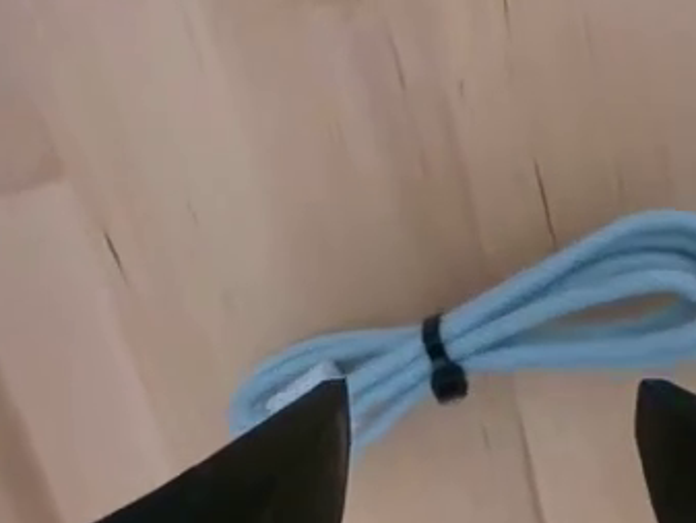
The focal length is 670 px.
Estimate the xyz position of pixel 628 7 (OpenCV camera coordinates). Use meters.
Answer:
(0.052, -0.047, 0.120)

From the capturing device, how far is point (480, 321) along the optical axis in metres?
0.119

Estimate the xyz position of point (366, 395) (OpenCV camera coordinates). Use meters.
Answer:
(0.004, 0.027, 0.132)

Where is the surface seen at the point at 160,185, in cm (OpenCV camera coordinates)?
(-4.4, -1.8, 16.9)

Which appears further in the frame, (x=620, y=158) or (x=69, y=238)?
(x=69, y=238)

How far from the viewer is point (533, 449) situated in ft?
0.457

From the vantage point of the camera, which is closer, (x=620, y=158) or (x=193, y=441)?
(x=620, y=158)

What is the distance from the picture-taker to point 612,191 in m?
0.126

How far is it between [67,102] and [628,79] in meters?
0.131

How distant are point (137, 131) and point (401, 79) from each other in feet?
0.222

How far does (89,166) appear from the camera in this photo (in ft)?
0.576

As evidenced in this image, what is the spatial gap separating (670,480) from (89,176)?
149mm

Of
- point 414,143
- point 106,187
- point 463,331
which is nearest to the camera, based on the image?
point 463,331

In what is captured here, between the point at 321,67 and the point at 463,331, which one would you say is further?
the point at 321,67

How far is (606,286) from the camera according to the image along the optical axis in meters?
0.109

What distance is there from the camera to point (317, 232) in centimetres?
15.5

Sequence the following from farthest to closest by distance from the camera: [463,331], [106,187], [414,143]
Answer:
[106,187] > [414,143] > [463,331]

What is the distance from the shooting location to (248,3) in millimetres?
151

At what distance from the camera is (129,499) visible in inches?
7.49

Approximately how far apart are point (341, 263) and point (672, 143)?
0.243 ft

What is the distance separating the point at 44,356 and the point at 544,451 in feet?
0.447

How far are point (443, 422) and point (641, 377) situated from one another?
45mm

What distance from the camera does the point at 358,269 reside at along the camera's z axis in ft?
0.496
